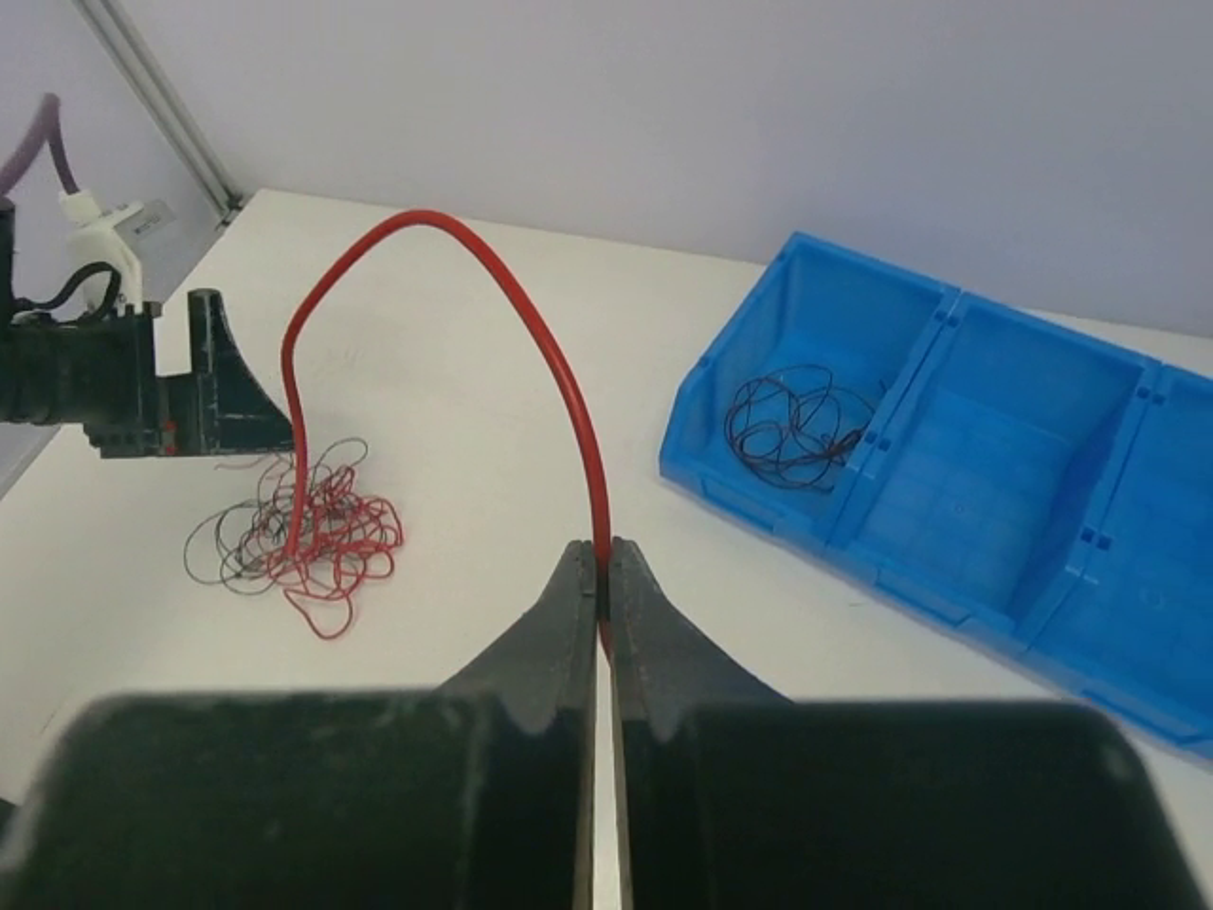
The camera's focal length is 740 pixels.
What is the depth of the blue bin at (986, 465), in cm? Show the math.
Real size ≈ 24.6 cm
Edges: (931, 613), (1054, 325)
Apparent size = √((1054 − 931)² + (613 − 325)²) = 313 px
Distance from the camera = focal length × real size / apparent size = 740 × 24.6 / 313 = 58.2 cm
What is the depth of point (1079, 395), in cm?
59.7
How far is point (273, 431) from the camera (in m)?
0.479
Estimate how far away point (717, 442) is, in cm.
67.6
